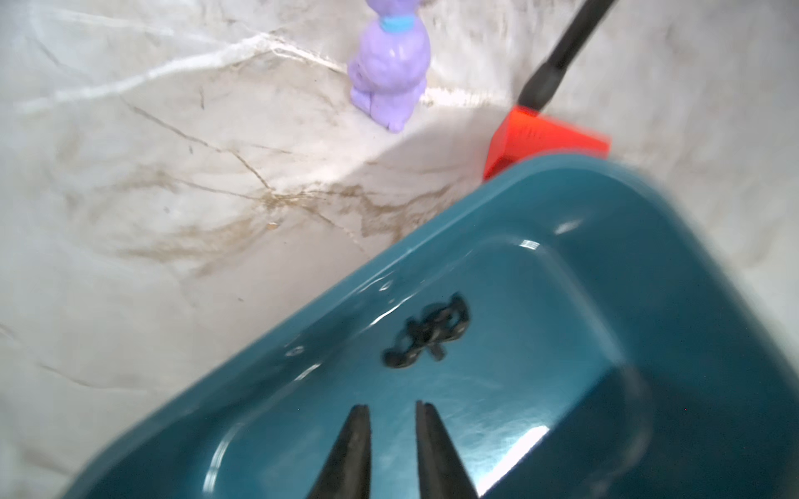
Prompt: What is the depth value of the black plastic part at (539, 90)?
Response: From where the picture was taken, the black plastic part at (539, 90) is about 150 mm away.

